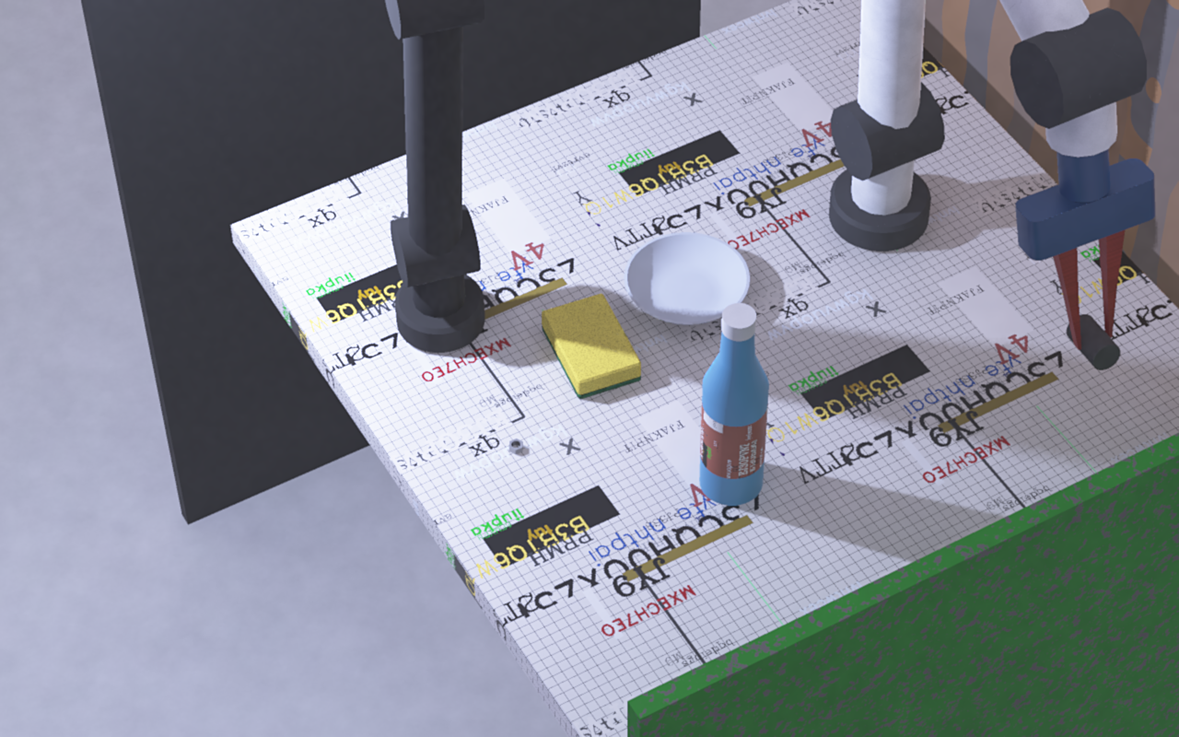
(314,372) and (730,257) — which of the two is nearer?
(730,257)

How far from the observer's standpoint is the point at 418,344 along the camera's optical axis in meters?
2.67

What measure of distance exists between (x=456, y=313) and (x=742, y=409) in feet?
1.17

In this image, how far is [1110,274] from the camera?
2432mm

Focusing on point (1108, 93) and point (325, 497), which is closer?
point (1108, 93)

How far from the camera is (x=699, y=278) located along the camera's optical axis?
107.72 inches

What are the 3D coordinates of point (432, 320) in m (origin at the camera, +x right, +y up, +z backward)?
(-0.152, 0.047, -2.661)

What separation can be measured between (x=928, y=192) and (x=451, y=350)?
512 mm

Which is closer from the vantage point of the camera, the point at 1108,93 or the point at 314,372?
the point at 1108,93

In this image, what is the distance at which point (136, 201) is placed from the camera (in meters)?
3.18

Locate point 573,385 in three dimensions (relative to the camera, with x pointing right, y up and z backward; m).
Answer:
(-0.016, -0.016, -2.643)

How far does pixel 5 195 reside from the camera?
13.261 feet

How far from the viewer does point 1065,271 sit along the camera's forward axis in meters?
2.41

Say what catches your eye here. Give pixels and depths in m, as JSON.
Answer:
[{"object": "sponge", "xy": [590, 345], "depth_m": 2.649}, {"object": "bowl", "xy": [686, 277], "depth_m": 2.737}]

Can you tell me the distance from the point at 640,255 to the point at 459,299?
198 mm

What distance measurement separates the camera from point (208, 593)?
3562 mm

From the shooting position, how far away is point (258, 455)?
361.4cm

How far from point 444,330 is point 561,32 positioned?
81.0cm
